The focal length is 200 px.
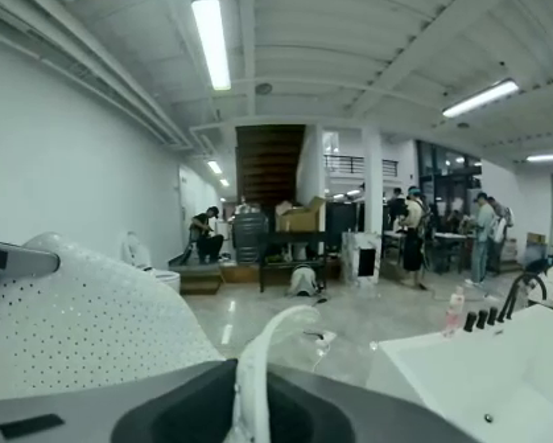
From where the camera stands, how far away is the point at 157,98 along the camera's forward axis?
215.9 cm

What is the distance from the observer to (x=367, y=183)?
3.535 metres

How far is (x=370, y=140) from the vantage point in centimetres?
342.3

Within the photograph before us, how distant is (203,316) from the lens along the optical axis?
197.2 cm

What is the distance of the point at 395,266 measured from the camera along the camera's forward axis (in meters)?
3.539

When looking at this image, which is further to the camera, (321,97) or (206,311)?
(321,97)

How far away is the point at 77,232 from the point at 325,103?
3791 mm

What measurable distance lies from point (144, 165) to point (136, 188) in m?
0.443

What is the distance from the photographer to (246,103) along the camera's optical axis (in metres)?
3.003

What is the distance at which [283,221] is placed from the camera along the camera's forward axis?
327.9cm

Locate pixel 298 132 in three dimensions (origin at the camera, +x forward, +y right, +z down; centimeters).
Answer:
(387.7, 45.6, -172.0)

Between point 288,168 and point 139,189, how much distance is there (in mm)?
3135

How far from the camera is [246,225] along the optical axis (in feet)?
11.281

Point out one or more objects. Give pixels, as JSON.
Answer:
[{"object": "bathtub", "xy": [518, 385]}]

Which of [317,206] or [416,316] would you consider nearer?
[416,316]

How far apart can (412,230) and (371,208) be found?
30.87 inches

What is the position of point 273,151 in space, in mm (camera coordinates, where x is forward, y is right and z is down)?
(4094, -33, -1430)

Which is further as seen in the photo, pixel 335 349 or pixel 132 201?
pixel 132 201
